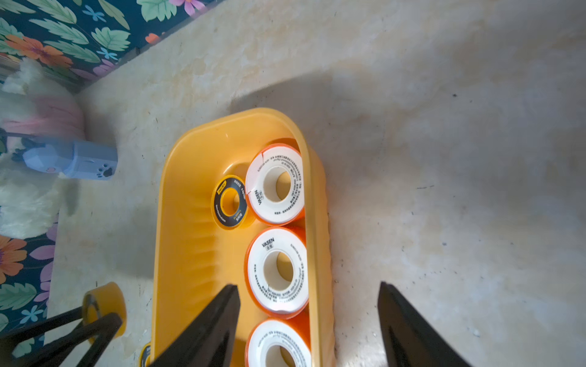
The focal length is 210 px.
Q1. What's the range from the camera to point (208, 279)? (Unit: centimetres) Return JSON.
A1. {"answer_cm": 22.7}

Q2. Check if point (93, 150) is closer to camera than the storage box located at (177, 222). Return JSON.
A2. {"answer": false}

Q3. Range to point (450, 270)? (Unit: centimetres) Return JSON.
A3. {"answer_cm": 15.0}

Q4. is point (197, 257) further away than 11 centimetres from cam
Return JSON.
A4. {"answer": true}

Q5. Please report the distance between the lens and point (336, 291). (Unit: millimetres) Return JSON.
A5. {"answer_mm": 183}

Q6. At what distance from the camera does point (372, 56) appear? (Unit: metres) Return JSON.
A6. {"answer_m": 0.192}

